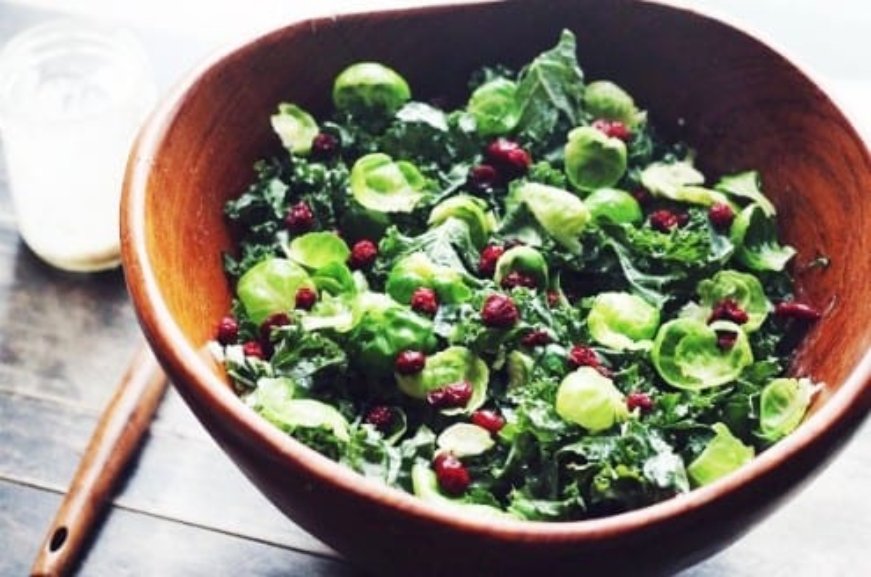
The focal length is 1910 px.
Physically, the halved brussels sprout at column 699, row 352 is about 37 mm in length.
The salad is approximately 229 mm in width.
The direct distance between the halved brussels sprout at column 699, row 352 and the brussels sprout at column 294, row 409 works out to 154 mm.
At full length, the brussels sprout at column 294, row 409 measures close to 36 mm.
